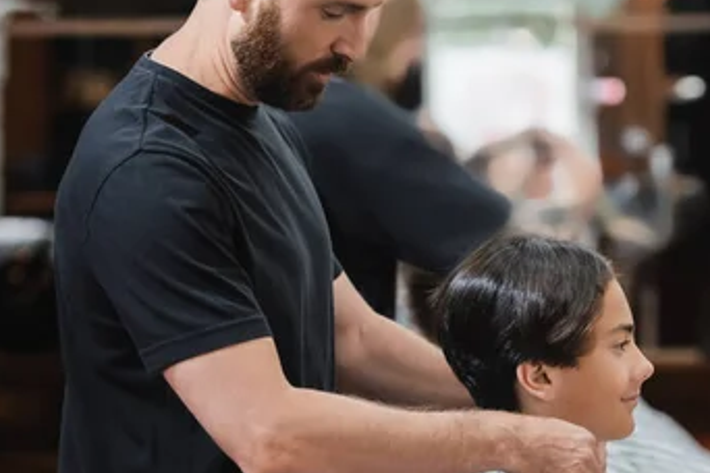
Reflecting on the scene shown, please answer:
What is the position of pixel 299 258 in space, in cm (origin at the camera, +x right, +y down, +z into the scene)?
(-5, 2, 197)

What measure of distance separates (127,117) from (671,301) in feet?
10.4

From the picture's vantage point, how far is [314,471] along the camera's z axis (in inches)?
71.2

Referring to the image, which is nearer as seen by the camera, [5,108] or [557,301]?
[557,301]

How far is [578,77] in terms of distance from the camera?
487cm

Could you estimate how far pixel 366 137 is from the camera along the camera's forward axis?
2.73 meters

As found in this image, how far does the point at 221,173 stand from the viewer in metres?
1.89

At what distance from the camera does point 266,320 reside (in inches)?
74.1

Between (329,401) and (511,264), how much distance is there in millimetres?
322

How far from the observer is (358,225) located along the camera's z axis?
8.96 ft

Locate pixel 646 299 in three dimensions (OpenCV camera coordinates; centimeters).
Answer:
(69, 15, 491)

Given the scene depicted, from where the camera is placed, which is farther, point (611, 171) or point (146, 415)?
point (611, 171)

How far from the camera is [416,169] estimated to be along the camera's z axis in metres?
2.74

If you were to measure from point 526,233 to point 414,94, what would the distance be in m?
2.66

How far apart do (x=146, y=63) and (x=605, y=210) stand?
119 inches

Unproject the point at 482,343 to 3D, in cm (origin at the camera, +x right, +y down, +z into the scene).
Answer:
(13, 11, 208)

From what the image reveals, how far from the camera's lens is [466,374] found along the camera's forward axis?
2114mm

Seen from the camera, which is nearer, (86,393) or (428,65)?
(86,393)

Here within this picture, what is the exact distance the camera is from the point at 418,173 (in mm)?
2737

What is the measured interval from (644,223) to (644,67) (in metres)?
0.37

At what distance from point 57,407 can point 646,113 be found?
1.57 meters
